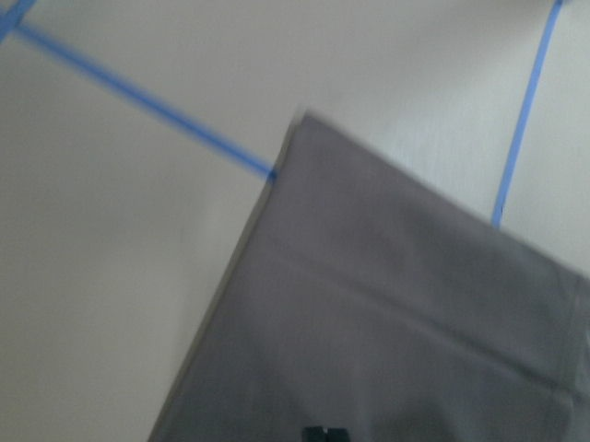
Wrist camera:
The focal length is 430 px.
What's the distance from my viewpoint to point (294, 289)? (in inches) The distance from the camera to point (294, 289) is 12.3 in.
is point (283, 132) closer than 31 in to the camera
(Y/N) Y
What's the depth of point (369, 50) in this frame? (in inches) In this image, the depth of point (369, 50) is roughly 14.8 in.
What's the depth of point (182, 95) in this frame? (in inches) The estimated depth of point (182, 95) from the camera is 12.4 in.
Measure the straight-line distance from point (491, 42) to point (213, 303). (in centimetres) Between point (491, 42) and point (213, 303), the distance is 36.8 cm.
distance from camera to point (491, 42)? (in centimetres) The range from the camera to point (491, 42) is 42.4 cm.
